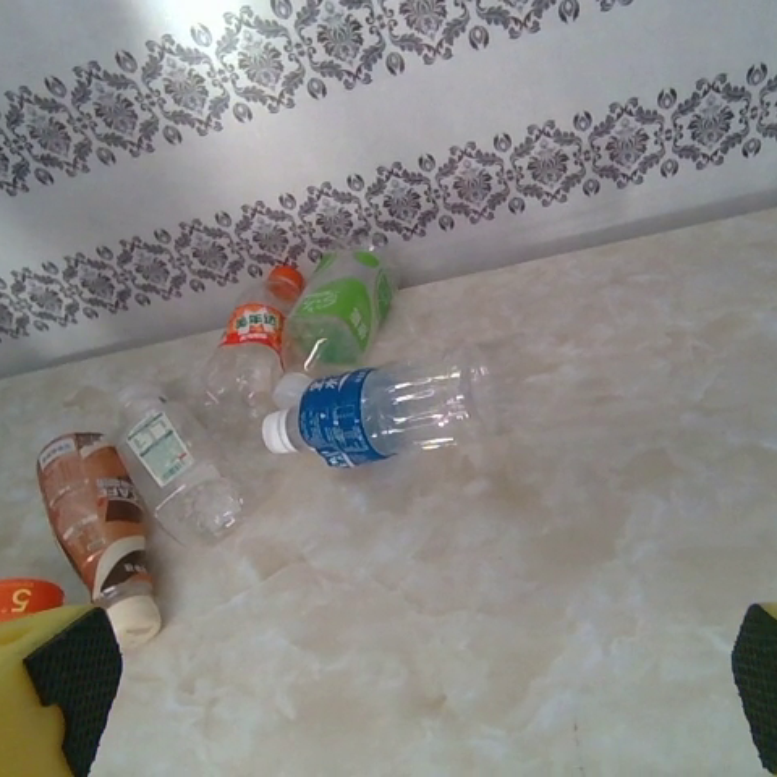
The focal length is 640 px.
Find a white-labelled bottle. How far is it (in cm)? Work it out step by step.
Position in the image: (167, 449)
Opposite edges: (137, 485), (211, 440)
Apparent size = sqrt((211 - 137)**2 + (485 - 440)**2) = 87 px
Physical size ~ 5.6 cm
Depth = focal length * physical size / apparent size = 640 * 5.6 / 87 = 41.2 cm
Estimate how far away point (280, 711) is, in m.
0.350
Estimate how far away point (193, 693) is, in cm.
37.2
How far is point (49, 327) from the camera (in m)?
0.628
